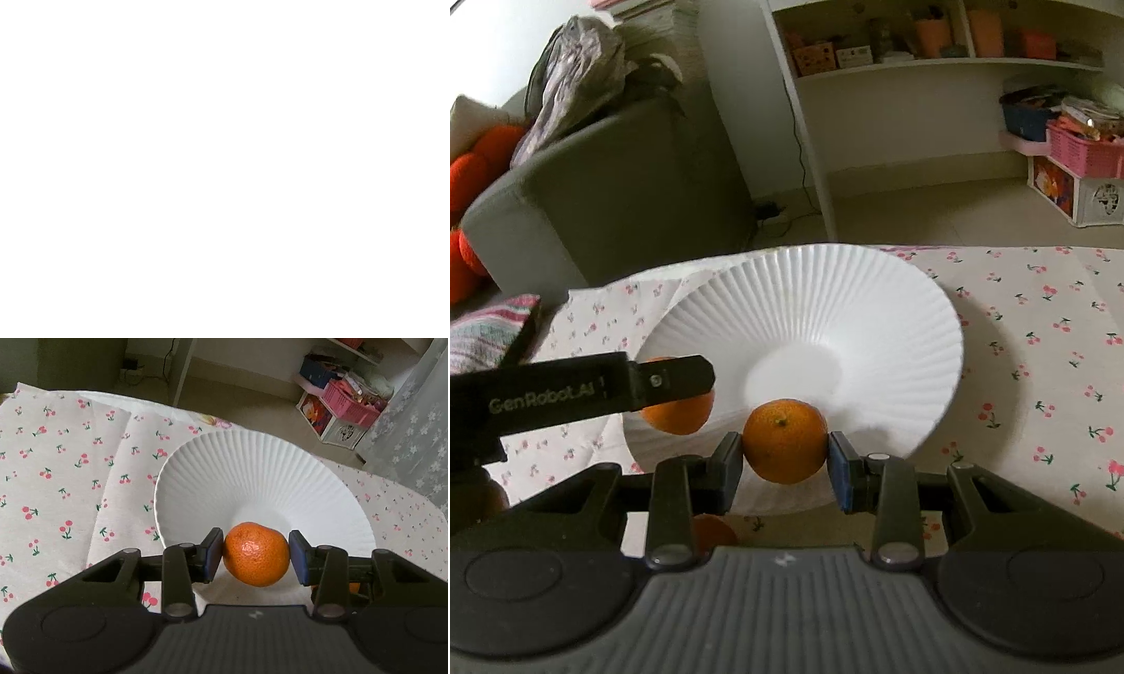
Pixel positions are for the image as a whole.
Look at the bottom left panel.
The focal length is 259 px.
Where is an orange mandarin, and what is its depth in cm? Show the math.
Location: (255, 559)
Edges: (245, 584), (266, 526)
Size in the image = √((266 - 245)² + (584 - 526)²) = 62 px
Actual size ≈ 3.5 cm
Depth = focal length × actual size / size in the image = 259 × 3.5 / 62 = 14.6 cm
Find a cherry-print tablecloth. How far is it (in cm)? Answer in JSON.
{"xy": [49, 481], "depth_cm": 18.0}
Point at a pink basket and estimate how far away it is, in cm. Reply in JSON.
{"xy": [349, 405], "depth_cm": 105.0}
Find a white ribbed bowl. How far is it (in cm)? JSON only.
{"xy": [263, 463], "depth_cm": 27.3}
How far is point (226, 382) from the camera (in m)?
1.245
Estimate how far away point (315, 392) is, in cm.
119.8
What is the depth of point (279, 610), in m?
0.060
